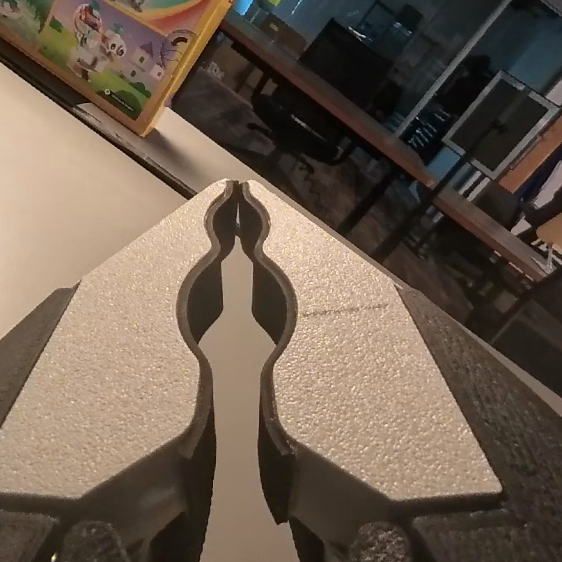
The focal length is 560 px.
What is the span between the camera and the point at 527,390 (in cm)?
8.2

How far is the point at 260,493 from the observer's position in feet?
0.718

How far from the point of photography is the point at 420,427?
76 millimetres

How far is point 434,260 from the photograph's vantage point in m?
4.770

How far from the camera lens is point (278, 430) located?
75 millimetres

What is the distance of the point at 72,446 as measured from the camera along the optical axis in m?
0.071

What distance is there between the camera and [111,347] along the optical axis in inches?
3.31
